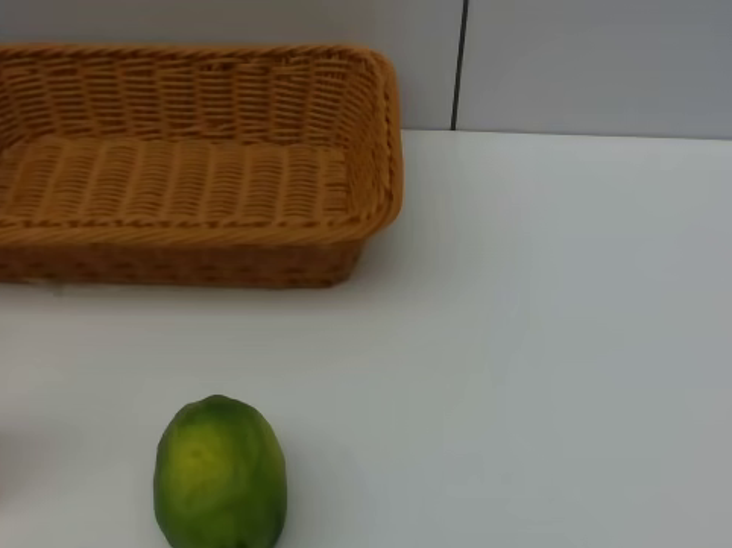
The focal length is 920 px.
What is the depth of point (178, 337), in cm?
52.6
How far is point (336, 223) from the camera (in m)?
0.50
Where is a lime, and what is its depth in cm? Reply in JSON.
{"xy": [220, 480], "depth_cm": 38.5}
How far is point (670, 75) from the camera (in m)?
0.63
